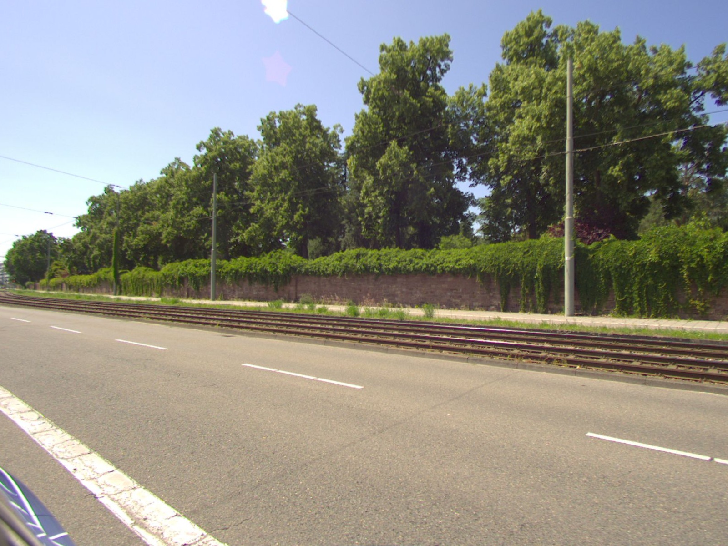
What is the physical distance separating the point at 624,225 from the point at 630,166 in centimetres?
311

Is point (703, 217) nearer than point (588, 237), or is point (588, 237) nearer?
point (588, 237)

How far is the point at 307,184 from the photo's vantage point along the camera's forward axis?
116 ft

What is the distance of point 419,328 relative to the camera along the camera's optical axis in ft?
54.1

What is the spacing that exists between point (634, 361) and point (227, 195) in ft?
128

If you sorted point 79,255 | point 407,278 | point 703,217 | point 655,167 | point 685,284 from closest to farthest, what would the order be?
point 685,284
point 655,167
point 407,278
point 703,217
point 79,255

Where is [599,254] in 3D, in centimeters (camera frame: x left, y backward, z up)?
(-955, -1805, 74)

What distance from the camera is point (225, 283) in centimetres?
3676

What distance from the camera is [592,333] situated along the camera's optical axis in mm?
13180

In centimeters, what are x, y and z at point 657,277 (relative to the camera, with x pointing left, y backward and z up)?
(-1101, -1663, -17)

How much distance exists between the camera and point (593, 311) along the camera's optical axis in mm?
18261

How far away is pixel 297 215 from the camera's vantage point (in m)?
33.0

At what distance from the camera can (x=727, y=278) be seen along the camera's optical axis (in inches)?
599

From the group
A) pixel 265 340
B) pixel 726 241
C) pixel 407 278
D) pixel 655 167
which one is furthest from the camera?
pixel 407 278

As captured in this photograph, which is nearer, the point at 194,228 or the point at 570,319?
the point at 570,319

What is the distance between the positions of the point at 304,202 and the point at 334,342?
24.5 meters

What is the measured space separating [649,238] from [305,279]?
20169mm

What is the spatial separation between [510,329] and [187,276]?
32.6 metres

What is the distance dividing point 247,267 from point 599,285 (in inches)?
946

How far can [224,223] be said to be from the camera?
139ft

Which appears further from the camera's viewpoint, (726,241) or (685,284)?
(685,284)

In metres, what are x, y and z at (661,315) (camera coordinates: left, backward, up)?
(-11.18, -16.64, -1.58)

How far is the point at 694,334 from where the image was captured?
39.1ft
